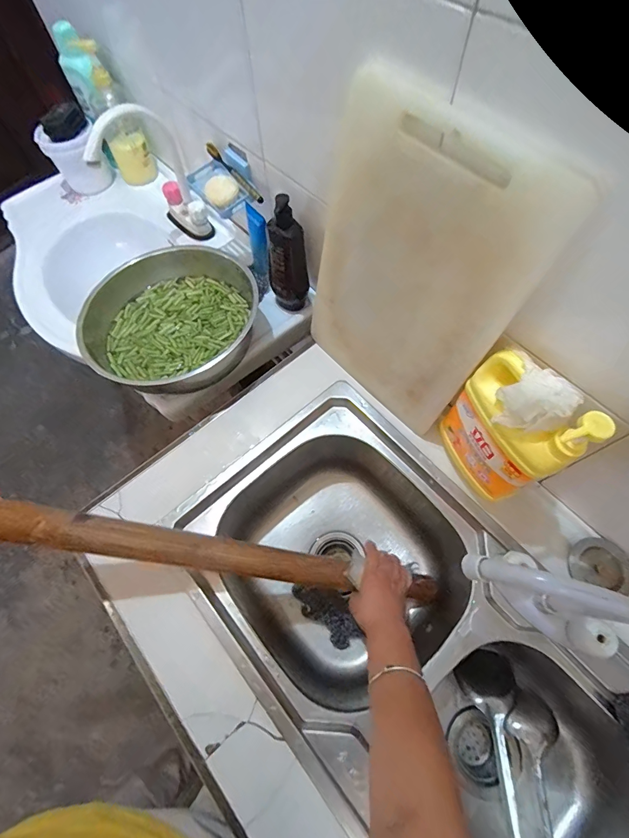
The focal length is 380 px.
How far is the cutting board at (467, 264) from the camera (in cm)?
48.7
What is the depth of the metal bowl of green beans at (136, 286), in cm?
67.9
